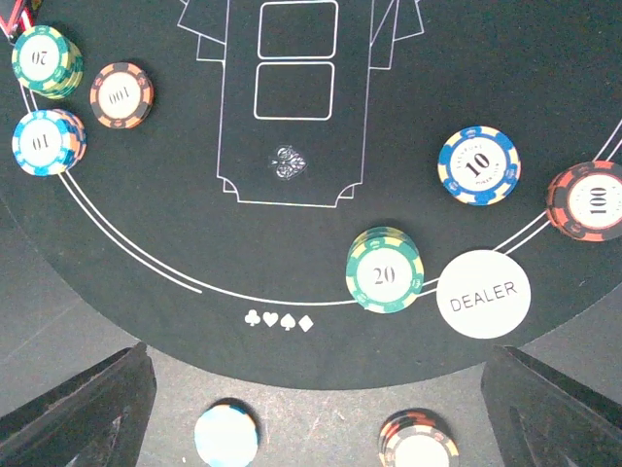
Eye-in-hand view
Going by depth from the camera, is the poker chips at x=478, y=165 the nearer one relative to the point at x=218, y=193?
Answer: yes
Tell me which of the point at x=621, y=298 and the point at x=14, y=298 is more distant from the lens.
Answer: the point at x=14, y=298
How far back from the lens is the point at x=529, y=450?
Answer: 7.8 cm
I need to know if the point at x=219, y=363 is closer than 50 cm to the camera.
Answer: yes
What's the depth to the point at x=332, y=409?
Answer: 22.3 cm
How far does the camera sit from the point at x=152, y=424?
Answer: 24.3 cm
